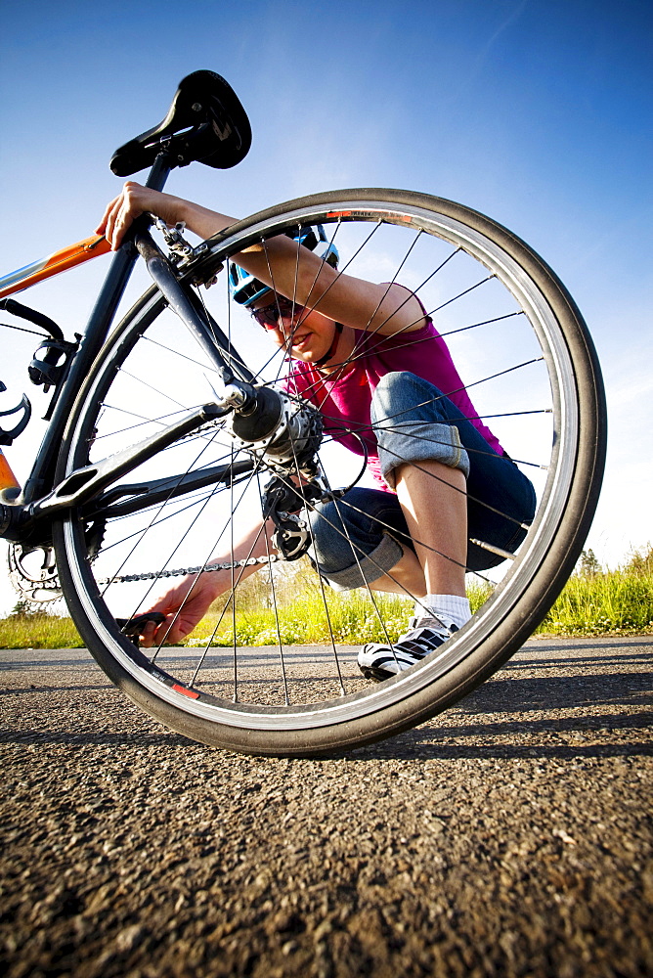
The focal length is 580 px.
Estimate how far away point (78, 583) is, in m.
0.858
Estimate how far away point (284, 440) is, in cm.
81.9
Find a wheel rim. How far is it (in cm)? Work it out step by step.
Location: (510, 582)
Edge pixels: (229, 723), (518, 265)
Span in pixels = sqrt((518 - 229)**2 + (723 - 265)**2) = 542 px
Actual span ~ 62.1 cm
Depth = focal length * actual span / span in pixels = 580 * 62.1 / 542 = 66.5 cm
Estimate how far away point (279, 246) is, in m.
0.870
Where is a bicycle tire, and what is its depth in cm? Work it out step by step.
Location: (519, 576)
Edge pixels: (183, 733), (550, 271)
Span in pixels = sqrt((550 - 183)**2 + (733 - 271)**2) = 590 px
Actual span ~ 67.1 cm
Depth = focal length * actual span / span in pixels = 580 * 67.1 / 590 = 66.0 cm
